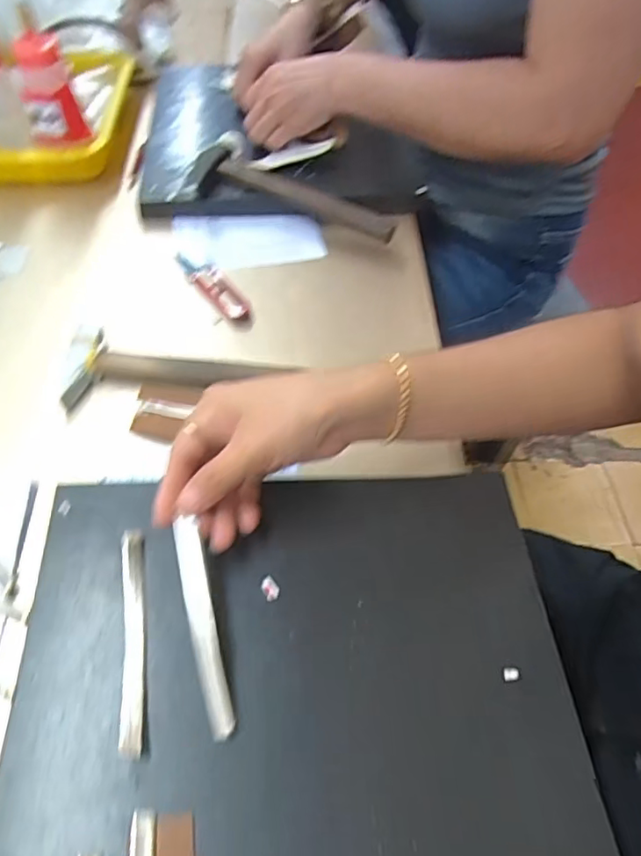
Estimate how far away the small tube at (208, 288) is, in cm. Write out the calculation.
Opposite edges: (177, 252), (247, 321)
Physical size ≈ 9.2 cm
Apparent size = sqrt((247 - 177)^2 + (321 - 252)^2) = 98 px
Focal length ≈ 560 px
Distance = focal length * physical size / apparent size = 560 * 9.2 / 98 = 52.6 cm
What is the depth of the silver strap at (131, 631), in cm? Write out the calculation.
Opposite edges: (134, 531), (131, 758)
Physical size ≈ 12.9 cm
Apparent size = sqrt((134 - 131)^2 + (758 - 531)^2) = 227 px
Distance = focal length * physical size / apparent size = 560 * 12.9 / 227 = 31.8 cm
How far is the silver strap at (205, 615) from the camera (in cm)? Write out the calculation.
Opposite edges: (183, 516), (224, 741)
Physical size ≈ 12.6 cm
Apparent size = sqrt((224 - 183)^2 + (741 - 516)^2) = 229 px
Distance = focal length * physical size / apparent size = 560 * 12.6 / 229 = 30.8 cm
